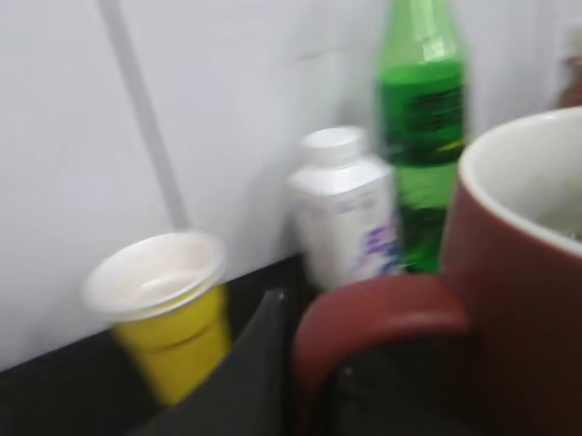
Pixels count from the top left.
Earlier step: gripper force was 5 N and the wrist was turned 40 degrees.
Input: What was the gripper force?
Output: 5 N
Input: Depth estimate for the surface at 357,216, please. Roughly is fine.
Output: About 0.30 m
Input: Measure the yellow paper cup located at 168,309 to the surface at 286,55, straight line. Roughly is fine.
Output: About 0.21 m
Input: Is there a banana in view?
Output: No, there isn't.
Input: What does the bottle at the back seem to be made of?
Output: It seems to be made of glass.
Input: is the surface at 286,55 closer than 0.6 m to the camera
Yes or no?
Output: Yes
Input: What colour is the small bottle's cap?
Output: The cap is white.
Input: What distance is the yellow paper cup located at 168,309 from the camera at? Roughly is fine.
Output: About 0.23 m
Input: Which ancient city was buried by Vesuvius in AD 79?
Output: Pompeii
